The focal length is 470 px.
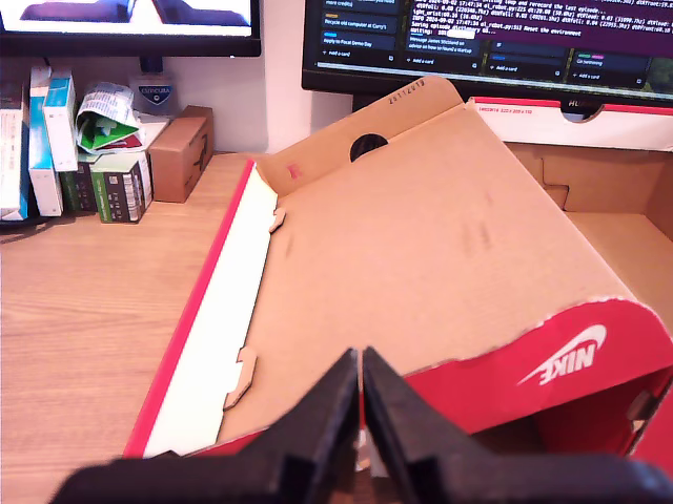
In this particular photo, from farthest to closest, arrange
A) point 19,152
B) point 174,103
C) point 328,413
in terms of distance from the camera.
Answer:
point 174,103, point 19,152, point 328,413

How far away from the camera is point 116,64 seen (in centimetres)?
51.9

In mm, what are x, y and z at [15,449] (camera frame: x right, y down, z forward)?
(-162, 92, 232)

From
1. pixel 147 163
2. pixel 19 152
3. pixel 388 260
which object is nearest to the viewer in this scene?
pixel 388 260

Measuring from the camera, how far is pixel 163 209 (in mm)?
443

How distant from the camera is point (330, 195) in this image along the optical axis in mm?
410

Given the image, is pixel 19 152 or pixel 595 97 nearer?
pixel 19 152

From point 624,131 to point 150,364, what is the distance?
447mm

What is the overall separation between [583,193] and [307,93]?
0.32 m

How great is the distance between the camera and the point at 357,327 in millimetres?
251

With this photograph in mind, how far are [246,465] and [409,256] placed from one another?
22.7 centimetres

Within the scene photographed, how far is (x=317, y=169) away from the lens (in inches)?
18.30

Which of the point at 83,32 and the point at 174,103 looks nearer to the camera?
the point at 83,32

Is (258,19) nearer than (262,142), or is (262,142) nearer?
(258,19)

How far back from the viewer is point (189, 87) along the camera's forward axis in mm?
551

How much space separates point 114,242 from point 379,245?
229 millimetres

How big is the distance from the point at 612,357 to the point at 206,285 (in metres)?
0.21

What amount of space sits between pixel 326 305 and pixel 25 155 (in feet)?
0.95

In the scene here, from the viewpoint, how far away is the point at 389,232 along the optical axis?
1.018ft

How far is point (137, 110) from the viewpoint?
0.54 m

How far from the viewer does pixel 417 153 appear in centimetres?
39.0

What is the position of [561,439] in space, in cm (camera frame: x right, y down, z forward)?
(10.5, 8.8, 23.7)

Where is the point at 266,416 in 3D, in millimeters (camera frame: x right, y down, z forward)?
(-40, 76, 235)
